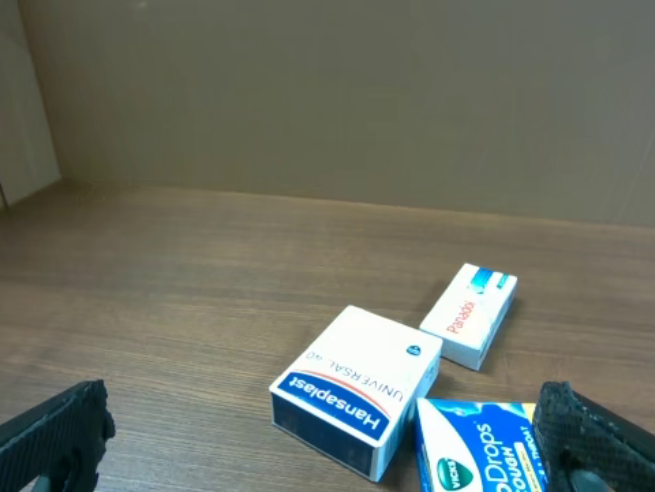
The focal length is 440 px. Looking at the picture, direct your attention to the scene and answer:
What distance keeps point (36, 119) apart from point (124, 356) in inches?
18.03

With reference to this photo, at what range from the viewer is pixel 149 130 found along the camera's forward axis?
0.62 m

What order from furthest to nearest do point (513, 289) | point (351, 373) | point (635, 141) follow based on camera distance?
point (635, 141) > point (513, 289) > point (351, 373)

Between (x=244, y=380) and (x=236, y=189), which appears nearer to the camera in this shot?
(x=244, y=380)

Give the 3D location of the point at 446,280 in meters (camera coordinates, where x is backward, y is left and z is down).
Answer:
(-0.457, -0.123, 0.036)

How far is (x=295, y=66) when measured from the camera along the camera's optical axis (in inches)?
21.60

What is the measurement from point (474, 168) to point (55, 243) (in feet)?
1.71

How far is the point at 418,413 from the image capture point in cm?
27.5

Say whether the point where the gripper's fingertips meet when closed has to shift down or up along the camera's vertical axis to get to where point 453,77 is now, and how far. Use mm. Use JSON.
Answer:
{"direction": "up", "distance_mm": 233}

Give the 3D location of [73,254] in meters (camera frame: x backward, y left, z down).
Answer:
(-0.491, 0.285, 0.010)

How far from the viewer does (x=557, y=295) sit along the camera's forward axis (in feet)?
1.44

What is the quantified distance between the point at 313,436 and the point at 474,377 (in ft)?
0.46

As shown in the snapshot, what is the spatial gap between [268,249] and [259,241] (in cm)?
2.2

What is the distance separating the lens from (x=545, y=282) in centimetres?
45.7

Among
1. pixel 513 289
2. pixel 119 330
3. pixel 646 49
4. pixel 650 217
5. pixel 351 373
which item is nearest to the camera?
pixel 351 373

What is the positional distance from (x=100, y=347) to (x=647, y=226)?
64.5 centimetres

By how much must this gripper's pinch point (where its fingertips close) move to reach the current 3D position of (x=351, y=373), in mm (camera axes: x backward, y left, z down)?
(-195, -17, 50)

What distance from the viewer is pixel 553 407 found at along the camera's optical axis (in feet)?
0.29

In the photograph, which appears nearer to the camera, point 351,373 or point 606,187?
point 351,373

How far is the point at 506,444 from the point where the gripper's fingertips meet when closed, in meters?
0.21

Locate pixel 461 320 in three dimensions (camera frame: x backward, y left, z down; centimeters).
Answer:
(-36.0, -10.9, 6.1)

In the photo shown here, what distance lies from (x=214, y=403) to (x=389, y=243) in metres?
0.28

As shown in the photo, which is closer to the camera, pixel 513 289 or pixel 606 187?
pixel 513 289

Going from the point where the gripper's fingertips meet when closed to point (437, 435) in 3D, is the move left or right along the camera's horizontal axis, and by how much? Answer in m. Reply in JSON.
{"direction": "right", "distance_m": 0.066}

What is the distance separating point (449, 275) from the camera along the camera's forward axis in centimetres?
46.7

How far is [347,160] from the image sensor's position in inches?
23.52

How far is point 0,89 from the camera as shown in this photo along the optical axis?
565 millimetres
